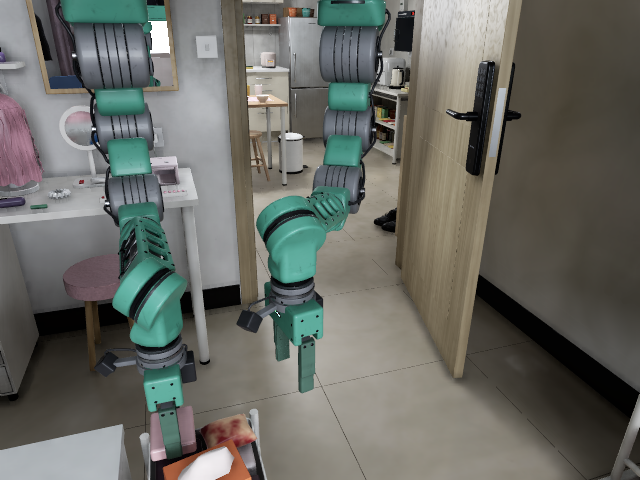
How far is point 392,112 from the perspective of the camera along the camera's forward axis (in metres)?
5.71

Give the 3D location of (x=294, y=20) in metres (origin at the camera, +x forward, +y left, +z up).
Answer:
(5.616, 0.305, 2.628)

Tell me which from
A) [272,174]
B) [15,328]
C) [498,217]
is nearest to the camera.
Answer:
[15,328]

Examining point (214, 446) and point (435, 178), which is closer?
point (214, 446)

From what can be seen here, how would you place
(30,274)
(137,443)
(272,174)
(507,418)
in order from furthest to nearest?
1. (272,174)
2. (30,274)
3. (507,418)
4. (137,443)

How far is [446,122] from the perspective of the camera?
191.8 cm

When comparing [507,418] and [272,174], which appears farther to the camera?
[272,174]

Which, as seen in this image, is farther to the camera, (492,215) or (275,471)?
(492,215)

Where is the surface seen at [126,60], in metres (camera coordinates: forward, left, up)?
(0.833, 0.343, 0.319)

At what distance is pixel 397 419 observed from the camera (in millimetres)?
1731

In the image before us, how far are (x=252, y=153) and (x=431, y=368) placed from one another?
4.12 metres

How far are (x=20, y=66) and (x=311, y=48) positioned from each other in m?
4.55

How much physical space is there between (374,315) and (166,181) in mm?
1192

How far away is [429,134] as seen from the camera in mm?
2139

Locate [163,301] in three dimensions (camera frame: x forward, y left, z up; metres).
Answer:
(0.600, 0.200, -0.079)

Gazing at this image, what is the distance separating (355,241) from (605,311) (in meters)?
1.68

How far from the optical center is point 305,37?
572.9 cm

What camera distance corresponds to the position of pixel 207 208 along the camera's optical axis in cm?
221.6

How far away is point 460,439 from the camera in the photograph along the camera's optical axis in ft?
5.41

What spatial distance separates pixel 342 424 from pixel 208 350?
66.3 cm

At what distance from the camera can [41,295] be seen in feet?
6.99

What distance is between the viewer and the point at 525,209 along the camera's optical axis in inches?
84.51

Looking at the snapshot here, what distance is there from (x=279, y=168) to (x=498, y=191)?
2873 millimetres
